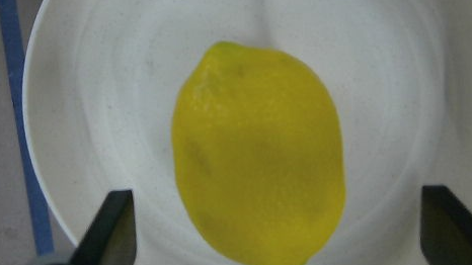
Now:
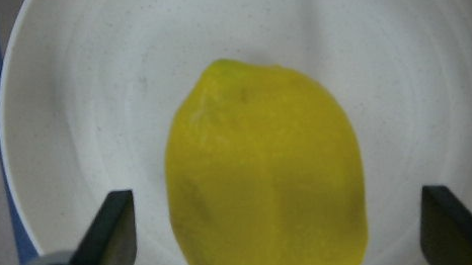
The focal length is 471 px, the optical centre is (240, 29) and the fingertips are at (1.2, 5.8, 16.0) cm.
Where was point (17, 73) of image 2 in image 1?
[39, 56]
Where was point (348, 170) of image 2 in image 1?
[328, 136]
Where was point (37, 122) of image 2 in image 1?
[55, 100]
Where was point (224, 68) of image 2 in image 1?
[223, 48]
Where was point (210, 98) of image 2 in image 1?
[211, 73]
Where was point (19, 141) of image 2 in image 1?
[39, 115]
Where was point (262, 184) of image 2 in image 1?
[256, 145]
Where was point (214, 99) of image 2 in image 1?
[214, 74]
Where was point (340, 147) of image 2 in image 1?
[322, 115]
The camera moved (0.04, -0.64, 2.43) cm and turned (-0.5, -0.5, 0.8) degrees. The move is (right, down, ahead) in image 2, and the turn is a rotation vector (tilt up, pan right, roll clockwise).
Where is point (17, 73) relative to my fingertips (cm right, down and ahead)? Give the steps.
In image 1: (39, 56)
Lens distortion: small
Corrected for the turn = (39, 56) rotated by (0.5, 0.5, -0.8) degrees = (44, 55)
Disparity in x = 44 - 17 = 27 px
Pixels from centre = 44 - 240 = -196 px
Depth = (focal length * move right - pixels from centre * move ahead) / disparity = (471 * 0.04 - (-196) * 2.43) / 27 = (18.84 - (-476.28)) / 27 = 495.12 / 27 = 18.3 cm
Right of the camera = (x - centre x) * depth / focal length = (17 - 240) * 18.3 / 471 = -8.7 cm
Down from the camera = (y - centre y) * depth / focal length = (73 - 29) * 18.3 / 471 = 1.7 cm
From the fingertips = (right, down, depth) - fingertips = (-8.7, 1.7, 18.3) - (1.2, 5.8, 16.0) = (-9.9, -4.1, 2.3) cm
Is that point where the fingertips would close? no
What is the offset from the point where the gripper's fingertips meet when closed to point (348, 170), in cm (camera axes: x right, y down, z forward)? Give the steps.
In image 1: (328, 136)
Lens distortion: small
Corrected for the turn = (328, 136) rotated by (0.5, 0.5, -0.8) degrees = (334, 131)
Disparity in y = 131 - 170 = -39 px
Pixels from centre = 131 - 29 = 102 px
Depth = (focal length * move down - pixels from centre * move ahead) / disparity = (471 * (-0.64) - 102 * 2.43) / (-39) = (-301.44 - 247.86) / (-39) = -549.3 / (-39) = 14.1 cm
Right of the camera = (x - centre x) * depth / focal length = (348 - 240) * 14.1 / 471 = 3.2 cm
Down from the camera = (y - centre y) * depth / focal length = (170 - 29) * 14.1 / 471 = 4.2 cm
From the fingertips = (right, down, depth) - fingertips = (3.2, 4.2, 14.1) - (1.2, 5.8, 16.0) = (2.0, -1.6, -1.9) cm
Is that point where the fingertips would close? maybe
